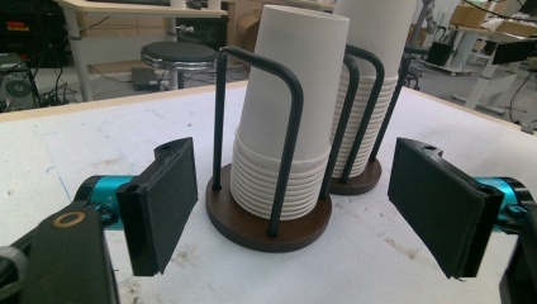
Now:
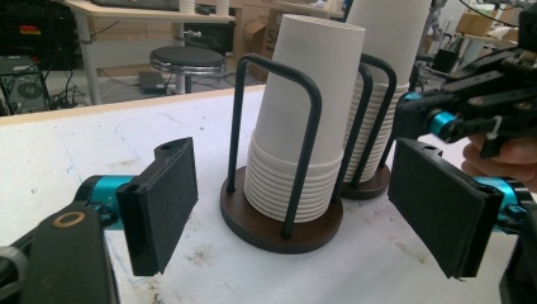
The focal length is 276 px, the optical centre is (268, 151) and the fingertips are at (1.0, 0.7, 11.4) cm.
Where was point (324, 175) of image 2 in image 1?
[311, 171]
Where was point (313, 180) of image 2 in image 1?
[300, 176]
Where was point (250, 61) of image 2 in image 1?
[230, 54]
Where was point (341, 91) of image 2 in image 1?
[326, 84]
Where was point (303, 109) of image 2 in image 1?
[284, 103]
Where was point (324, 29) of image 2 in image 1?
[306, 19]
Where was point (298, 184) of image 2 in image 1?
[282, 181]
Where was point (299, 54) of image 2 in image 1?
[281, 47]
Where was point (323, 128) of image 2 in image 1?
[307, 123]
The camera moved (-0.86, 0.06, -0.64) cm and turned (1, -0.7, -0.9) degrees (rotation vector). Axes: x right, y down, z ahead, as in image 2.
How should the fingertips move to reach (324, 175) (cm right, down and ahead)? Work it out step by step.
Same point in image 1: (311, 171)
Lens distortion: small
Corrected for the turn = (311, 171) rotated by (-1, 0.7, 0.9) degrees = (314, 177)
Parallax in x = 314 - 324 = -10 px
Pixels from centre = 314 - 268 = 46 px
Depth = (focal length * move right - pixels from centre * move ahead) / parallax = (276 * (-0.86) - 46 * (-0.64)) / (-10) = (-237.36 - (-29.44)) / (-10) = -207.92 / (-10) = 20.8 cm
Right of the camera = (x - centre x) * depth / focal length = (324 - 268) * 20.8 / 276 = 4.2 cm
Down from the camera = (y - centre y) * depth / focal length = (175 - 151) * 20.8 / 276 = 1.8 cm
From the fingertips = (right, down, depth) - fingertips = (4.2, 1.8, 20.8) - (1.0, 0.7, 11.4) = (3.2, 1.1, 9.4) cm
If I closed now, would that point be between the fingertips? no
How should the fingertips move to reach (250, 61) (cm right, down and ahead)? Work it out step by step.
Same point in image 1: (230, 54)
Lens distortion: small
Corrected for the turn = (230, 54) rotated by (-1, 0.7, 0.9) degrees = (235, 59)
Parallax in x = 235 - 250 = -15 px
Pixels from centre = 235 - 268 = -33 px
Depth = (focal length * move right - pixels from centre * move ahead) / parallax = (276 * (-0.86) - (-33) * (-0.64)) / (-15) = (-237.36 - 21.12) / (-15) = -258.48 / (-15) = 17.2 cm
Right of the camera = (x - centre x) * depth / focal length = (250 - 268) * 17.2 / 276 = -1.1 cm
Down from the camera = (y - centre y) * depth / focal length = (61 - 151) * 17.2 / 276 = -5.6 cm
From the fingertips = (right, down, depth) - fingertips = (-1.1, -5.6, 17.2) - (1.0, 0.7, 11.4) = (-2.1, -6.3, 5.8) cm
If I closed now, would that point be between the fingertips? no
